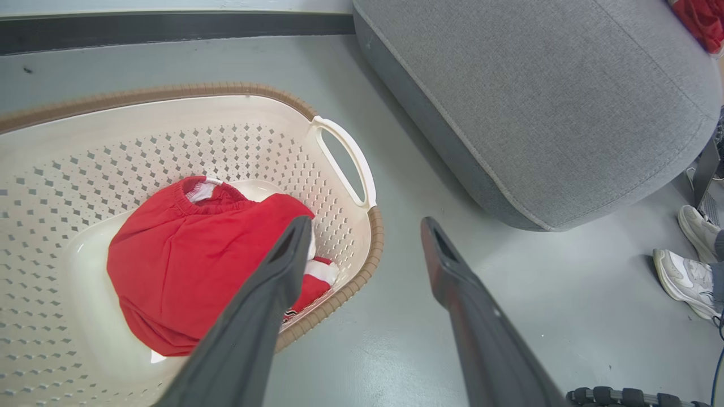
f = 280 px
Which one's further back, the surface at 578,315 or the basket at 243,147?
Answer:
surface at 578,315
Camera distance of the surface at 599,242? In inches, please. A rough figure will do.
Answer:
25
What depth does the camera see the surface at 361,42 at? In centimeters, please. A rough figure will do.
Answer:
51
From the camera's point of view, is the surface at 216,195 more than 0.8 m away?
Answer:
No.
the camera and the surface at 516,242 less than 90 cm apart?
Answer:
Yes.
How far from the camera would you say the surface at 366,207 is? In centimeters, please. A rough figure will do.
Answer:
26
